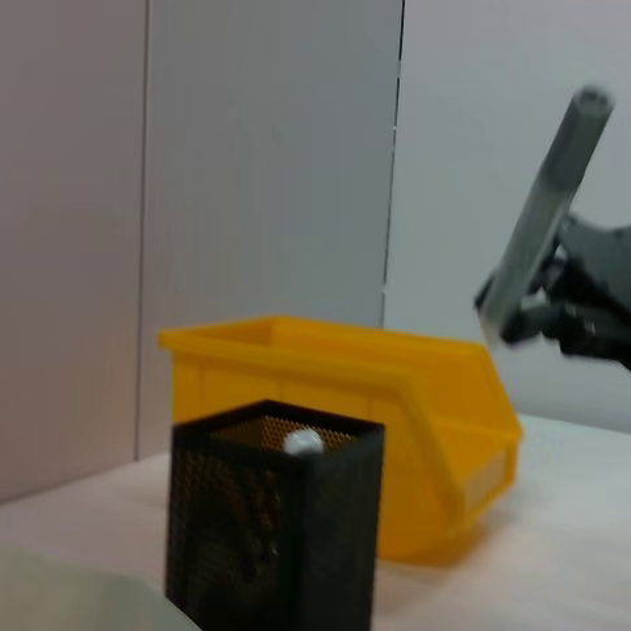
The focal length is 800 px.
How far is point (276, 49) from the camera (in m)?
0.743
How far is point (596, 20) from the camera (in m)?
0.861
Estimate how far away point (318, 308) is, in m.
0.865
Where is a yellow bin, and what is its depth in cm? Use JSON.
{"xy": [435, 391], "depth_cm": 59.3}
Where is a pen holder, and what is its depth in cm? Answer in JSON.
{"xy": [274, 529], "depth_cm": 33.0}
